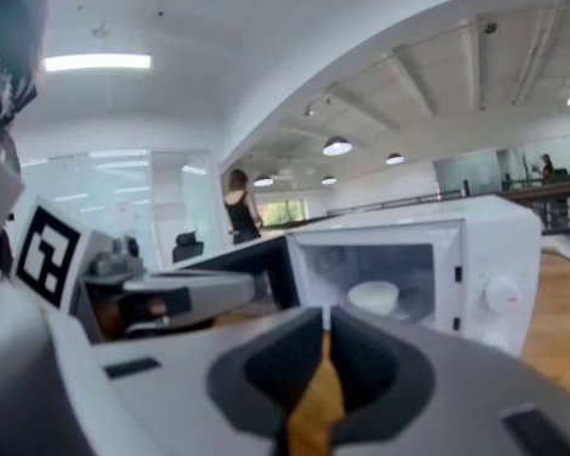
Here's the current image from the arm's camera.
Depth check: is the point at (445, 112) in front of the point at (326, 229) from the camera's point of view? No.
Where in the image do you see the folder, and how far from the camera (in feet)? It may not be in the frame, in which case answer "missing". missing
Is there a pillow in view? No.
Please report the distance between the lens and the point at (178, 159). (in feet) About 9.3 feet.
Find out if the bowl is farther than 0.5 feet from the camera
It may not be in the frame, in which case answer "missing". Yes.
